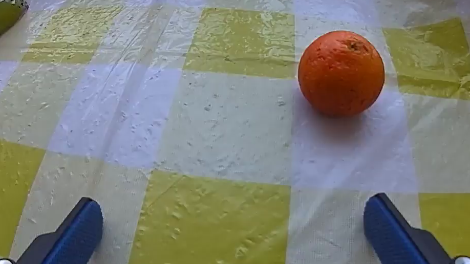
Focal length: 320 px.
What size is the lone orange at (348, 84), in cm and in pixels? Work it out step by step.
True span ≈ 3.8 cm
Edges: (314, 39), (367, 109)
Apparent span = √((367 − 314)² + (109 − 39)²) = 88 px
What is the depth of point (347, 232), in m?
0.11
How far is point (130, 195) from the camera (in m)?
0.12
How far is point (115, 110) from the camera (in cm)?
14.5
